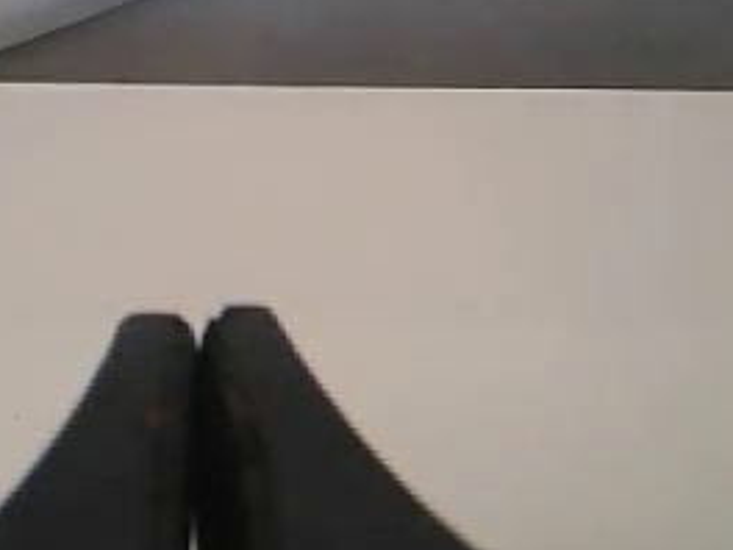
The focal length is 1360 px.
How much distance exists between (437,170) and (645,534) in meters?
0.234

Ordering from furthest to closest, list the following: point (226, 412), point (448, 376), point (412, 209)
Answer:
point (412, 209) → point (448, 376) → point (226, 412)

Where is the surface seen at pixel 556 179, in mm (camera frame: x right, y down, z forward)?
(86, -44, 639)

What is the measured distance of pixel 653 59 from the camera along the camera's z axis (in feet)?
3.482

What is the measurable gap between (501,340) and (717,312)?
0.304ft

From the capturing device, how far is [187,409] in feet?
0.326

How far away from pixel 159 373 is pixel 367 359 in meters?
0.400

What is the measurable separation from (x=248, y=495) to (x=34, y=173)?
0.523 meters

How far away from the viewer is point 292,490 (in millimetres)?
86

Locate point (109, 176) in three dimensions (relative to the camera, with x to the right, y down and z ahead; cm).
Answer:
(-11.3, -4.2, 59.4)

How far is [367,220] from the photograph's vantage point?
587 mm

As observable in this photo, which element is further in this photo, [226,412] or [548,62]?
[548,62]

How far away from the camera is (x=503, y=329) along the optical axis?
52.9 centimetres

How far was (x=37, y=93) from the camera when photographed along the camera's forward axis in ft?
2.168

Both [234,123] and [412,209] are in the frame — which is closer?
[412,209]

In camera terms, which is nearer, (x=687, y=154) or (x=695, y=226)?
(x=695, y=226)

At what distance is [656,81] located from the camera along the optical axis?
3.524 feet

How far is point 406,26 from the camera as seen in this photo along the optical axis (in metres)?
0.983

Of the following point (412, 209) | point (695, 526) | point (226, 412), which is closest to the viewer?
point (226, 412)

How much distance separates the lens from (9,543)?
80 millimetres

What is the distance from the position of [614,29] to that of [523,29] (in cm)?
7.2

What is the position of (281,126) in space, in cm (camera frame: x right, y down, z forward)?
(-4.0, -7.1, 65.6)

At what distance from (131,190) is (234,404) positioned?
1.637 feet
